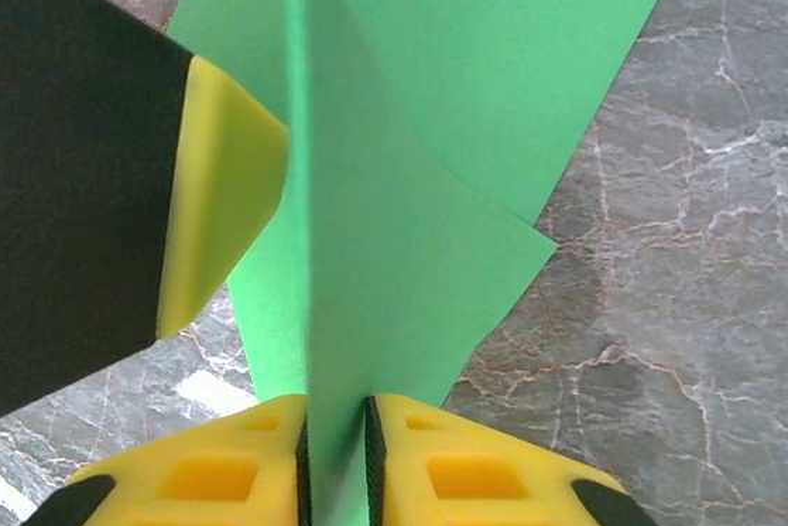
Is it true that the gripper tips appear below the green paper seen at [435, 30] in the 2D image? yes
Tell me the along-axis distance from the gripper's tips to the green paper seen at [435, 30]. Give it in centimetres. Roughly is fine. 5 cm
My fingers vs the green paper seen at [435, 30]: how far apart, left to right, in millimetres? right: 19 mm
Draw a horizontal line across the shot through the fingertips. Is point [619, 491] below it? yes
